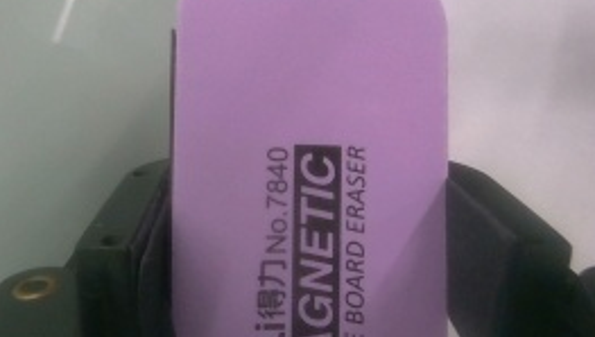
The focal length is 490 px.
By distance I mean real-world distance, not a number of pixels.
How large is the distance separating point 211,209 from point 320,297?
0.84 inches

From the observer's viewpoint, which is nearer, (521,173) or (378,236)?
(378,236)

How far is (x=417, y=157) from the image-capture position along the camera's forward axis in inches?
3.21

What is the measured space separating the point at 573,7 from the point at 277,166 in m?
0.374

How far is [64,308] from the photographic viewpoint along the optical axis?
58mm

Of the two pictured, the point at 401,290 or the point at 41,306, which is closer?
the point at 41,306

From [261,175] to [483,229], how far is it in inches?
1.33

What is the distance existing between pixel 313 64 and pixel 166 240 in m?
0.037

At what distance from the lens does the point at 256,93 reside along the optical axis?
77 millimetres

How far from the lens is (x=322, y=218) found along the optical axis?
7.6 centimetres

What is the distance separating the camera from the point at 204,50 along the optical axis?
77 mm

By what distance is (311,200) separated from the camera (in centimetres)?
7.6

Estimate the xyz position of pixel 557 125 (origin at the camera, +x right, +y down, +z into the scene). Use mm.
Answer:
(154, -26, 306)

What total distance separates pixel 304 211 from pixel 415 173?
0.020 metres

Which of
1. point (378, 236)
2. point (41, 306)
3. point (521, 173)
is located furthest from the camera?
point (521, 173)

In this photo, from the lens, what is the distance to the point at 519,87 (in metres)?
0.326

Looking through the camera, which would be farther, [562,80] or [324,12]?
[562,80]

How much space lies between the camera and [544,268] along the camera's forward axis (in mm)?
69

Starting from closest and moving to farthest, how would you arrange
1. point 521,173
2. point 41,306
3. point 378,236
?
point 41,306
point 378,236
point 521,173

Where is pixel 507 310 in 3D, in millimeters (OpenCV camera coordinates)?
(29, 20, 71)

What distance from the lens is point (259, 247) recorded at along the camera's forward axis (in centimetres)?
7.4

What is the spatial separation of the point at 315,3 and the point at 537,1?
0.358m

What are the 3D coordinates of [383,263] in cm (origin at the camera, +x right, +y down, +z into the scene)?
(1.3, 1.5, 7.9)
